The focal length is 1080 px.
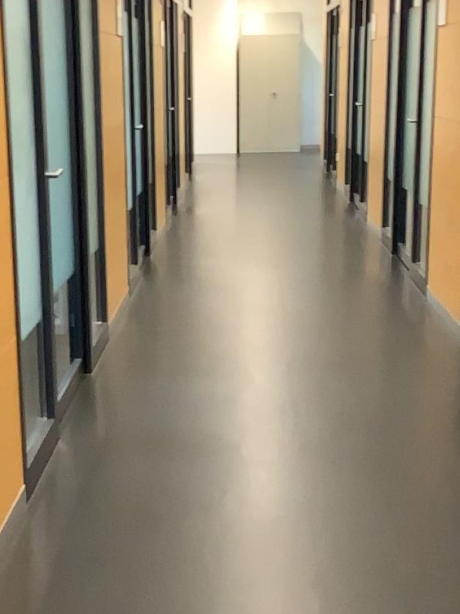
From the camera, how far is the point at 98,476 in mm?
3796

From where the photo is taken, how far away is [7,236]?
3175 millimetres

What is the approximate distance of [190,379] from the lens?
4.93 metres

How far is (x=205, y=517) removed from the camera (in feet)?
11.3

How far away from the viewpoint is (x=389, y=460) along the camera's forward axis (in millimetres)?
3905

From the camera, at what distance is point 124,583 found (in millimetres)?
2978

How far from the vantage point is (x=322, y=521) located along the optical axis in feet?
11.1
